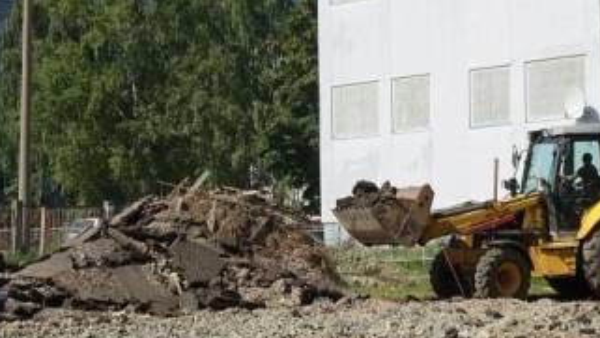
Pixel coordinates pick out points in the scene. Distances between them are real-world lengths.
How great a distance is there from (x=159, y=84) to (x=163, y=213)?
114 feet

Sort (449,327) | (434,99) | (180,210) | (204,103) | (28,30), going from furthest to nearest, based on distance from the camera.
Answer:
(204,103)
(434,99)
(28,30)
(180,210)
(449,327)

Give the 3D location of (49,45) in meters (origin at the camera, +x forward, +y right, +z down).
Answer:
(54.87, -9.92, -4.88)

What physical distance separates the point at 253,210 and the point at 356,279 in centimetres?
563

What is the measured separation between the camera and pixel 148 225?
65.7ft

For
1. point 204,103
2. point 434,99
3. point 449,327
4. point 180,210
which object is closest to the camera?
point 449,327

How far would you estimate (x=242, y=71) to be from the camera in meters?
55.5

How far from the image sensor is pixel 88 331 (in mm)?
13918

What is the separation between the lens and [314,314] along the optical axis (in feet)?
51.3

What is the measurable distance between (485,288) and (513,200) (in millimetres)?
1476

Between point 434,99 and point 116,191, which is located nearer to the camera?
point 434,99

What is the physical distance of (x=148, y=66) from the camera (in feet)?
180

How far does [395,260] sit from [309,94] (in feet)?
89.0

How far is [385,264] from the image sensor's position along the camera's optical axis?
2813cm

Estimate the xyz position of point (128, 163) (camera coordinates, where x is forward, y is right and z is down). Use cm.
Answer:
(5375, -671, -21)

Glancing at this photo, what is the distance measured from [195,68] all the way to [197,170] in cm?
410

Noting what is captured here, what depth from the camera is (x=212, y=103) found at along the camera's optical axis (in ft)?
178

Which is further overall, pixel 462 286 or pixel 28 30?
pixel 28 30

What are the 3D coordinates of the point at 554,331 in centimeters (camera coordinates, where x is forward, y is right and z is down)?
(1351, 254, 162)

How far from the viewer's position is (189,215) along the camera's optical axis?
20.8 m

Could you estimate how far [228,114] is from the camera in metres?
54.1

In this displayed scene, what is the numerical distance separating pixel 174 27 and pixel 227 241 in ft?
118

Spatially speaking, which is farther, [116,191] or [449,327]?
[116,191]
